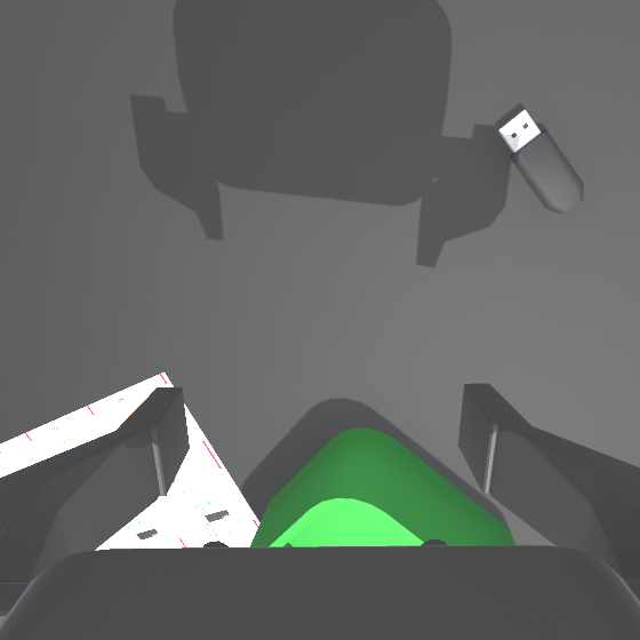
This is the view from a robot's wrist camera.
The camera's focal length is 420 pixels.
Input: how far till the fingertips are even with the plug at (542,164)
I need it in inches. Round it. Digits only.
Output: 3
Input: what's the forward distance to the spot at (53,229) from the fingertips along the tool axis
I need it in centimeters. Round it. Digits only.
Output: 14
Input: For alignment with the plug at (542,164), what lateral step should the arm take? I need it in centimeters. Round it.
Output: 9 to the right
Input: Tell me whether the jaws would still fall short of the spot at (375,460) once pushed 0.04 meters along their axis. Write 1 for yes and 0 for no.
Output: 1
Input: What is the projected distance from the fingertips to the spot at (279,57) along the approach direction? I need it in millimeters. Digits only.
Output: 103
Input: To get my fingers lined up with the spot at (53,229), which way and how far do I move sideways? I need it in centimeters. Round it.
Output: 16 to the left
